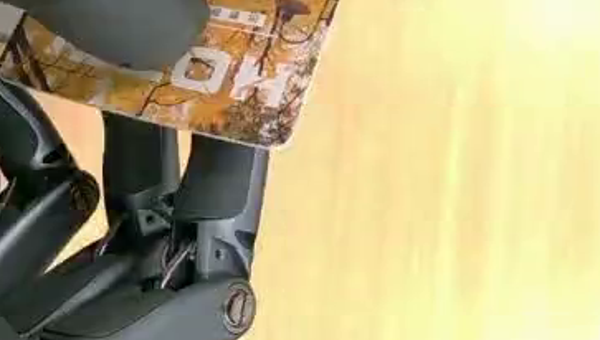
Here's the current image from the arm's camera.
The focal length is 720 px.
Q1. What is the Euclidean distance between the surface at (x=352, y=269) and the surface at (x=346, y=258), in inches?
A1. About 0.2 inches, straight-line.

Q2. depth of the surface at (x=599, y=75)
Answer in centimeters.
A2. The surface at (x=599, y=75) sits about 39.1 centimeters away.

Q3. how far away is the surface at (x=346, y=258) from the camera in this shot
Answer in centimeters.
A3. 28.2 centimeters.

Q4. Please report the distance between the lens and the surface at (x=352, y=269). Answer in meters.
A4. The depth is 0.283 meters.

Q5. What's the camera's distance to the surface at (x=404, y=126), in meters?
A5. The surface at (x=404, y=126) sits about 0.304 meters away.

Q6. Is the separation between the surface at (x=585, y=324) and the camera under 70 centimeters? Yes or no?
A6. yes

